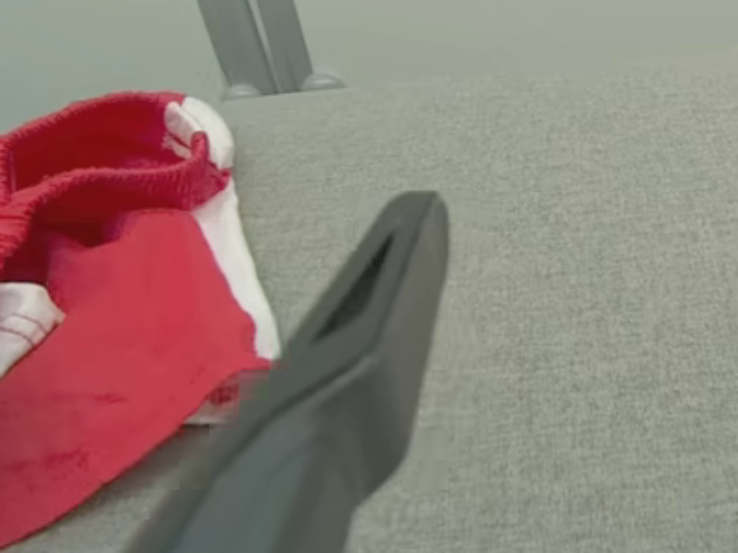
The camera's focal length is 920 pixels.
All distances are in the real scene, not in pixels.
<question>What's the distance between the spot at (542, 544) and the spot at (167, 124)?</question>
<answer>The distance is about 23 cm.</answer>
<question>Determine whether the spot at (664, 479) or the spot at (225, 370) is closer to the camera.</question>
<answer>Should be the spot at (664, 479).</answer>
<question>The spot at (253, 294) or the spot at (542, 544), which one's closer?</question>
<answer>The spot at (542, 544) is closest.</answer>
